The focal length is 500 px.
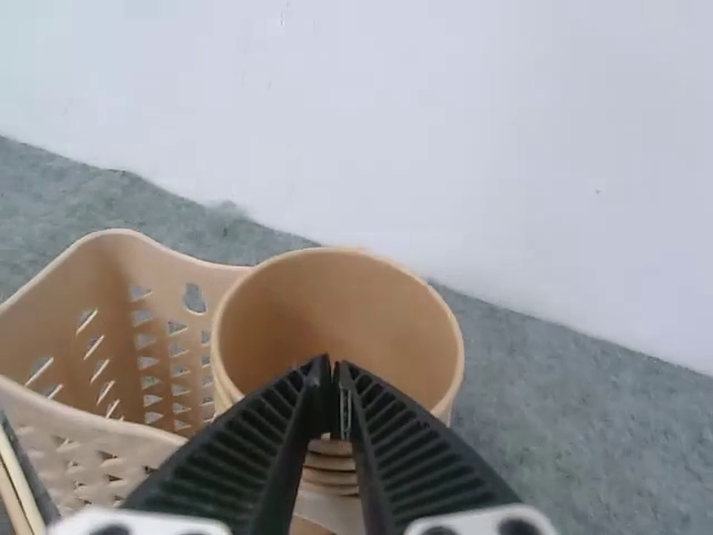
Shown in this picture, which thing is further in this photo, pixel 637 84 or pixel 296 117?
pixel 296 117

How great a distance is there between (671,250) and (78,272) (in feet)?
1.426

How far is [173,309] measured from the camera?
0.249 metres

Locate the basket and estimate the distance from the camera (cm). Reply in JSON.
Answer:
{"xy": [95, 323], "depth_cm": 23.7}

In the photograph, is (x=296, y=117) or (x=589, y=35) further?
(x=296, y=117)

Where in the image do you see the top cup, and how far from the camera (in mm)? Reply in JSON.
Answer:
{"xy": [334, 318], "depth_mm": 208}

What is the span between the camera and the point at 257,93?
0.423 metres

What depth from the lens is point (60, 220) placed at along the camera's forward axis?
429mm

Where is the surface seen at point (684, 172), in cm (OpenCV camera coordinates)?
(24.2, -7.3, 38.5)

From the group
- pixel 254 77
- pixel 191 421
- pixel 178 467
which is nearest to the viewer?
pixel 178 467

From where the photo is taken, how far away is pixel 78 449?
176 millimetres

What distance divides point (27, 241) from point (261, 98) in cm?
22.1

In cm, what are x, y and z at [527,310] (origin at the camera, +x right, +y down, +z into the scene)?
(15.9, 4.2, 49.7)

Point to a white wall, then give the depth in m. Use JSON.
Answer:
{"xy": [446, 112], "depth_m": 0.397}

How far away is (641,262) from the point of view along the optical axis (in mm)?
439

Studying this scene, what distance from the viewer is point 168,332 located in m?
0.261

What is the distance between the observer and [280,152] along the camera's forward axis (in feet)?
1.488

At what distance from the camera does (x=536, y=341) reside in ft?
1.346

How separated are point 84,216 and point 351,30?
275mm

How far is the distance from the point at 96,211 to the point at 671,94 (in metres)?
0.468
